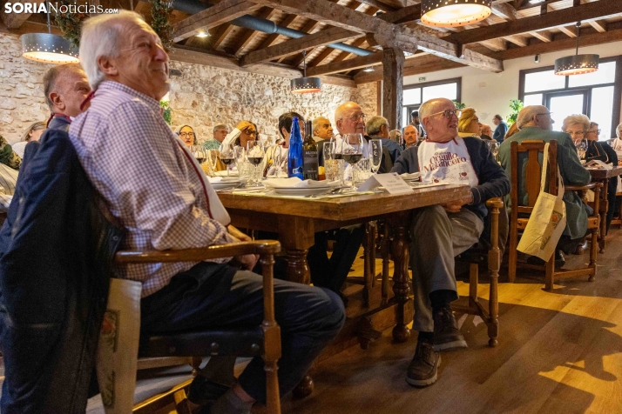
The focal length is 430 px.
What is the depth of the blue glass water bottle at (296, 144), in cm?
200.6
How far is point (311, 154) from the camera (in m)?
1.743
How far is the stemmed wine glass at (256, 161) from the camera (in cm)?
175.4
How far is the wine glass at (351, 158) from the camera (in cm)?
155.5
